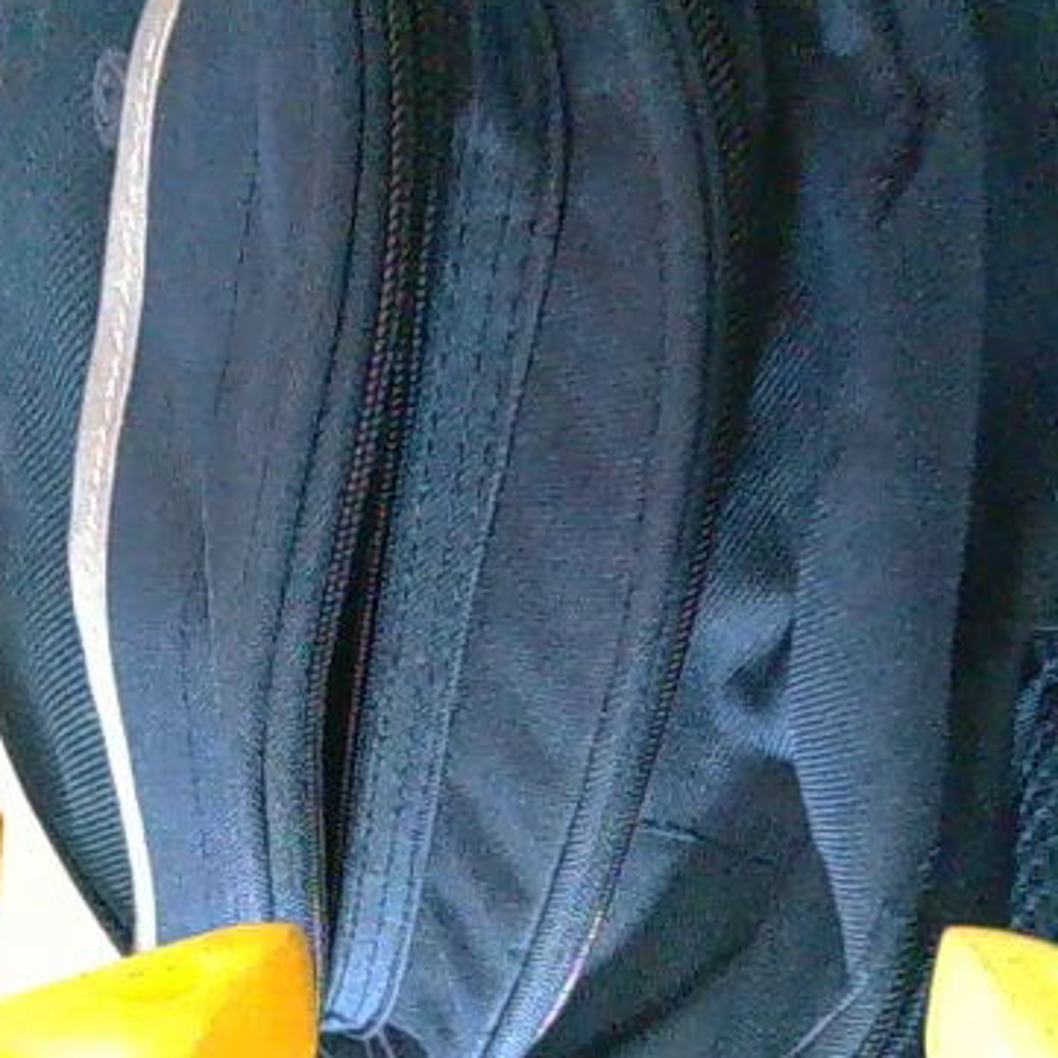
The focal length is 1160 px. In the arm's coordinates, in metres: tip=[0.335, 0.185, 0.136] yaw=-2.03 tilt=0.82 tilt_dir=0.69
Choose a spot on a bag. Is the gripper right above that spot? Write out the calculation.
Bag: at (558, 455)
Where the gripper would land: (1017, 774)
Error right in the picture ≈ -0.040 m
Error up in the picture ≈ 0.040 m
Picture right, in the arm's axes = (cos(yaw), sin(yaw)) = (cos(-2.03), sin(-2.03)) = (-0.443, -0.896)
Picture up, in the arm's axes = (-sin(yaw), cos(yaw)) = (0.896, -0.443)
Move = error right · picture right + error up · picture up = -0.040 · (-0.443, -0.896) + 0.040 · (0.896, -0.443) = (0.054, 0.018) m
Goal = tip + move = (0.335, 0.185) + (0.054, 0.018) = (0.389, 0.203) m
Length of the move = √(0.054² + 0.018²) = 0.057 m
Lined up (within 0.02 m)? 0.057 ≥ 0.02, so no
